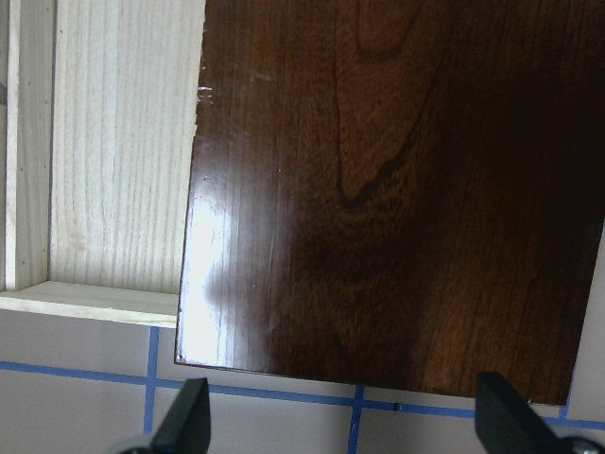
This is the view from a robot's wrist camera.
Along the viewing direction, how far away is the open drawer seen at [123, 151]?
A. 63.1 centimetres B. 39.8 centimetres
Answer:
B
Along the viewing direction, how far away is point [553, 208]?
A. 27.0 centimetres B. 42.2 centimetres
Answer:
A
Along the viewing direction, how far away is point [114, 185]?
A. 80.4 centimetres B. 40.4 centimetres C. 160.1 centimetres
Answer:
B
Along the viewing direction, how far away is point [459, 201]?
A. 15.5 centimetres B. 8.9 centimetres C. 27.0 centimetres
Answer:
C
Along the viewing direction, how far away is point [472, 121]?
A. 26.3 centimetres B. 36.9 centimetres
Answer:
A
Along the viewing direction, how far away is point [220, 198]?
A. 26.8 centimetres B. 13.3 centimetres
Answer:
A
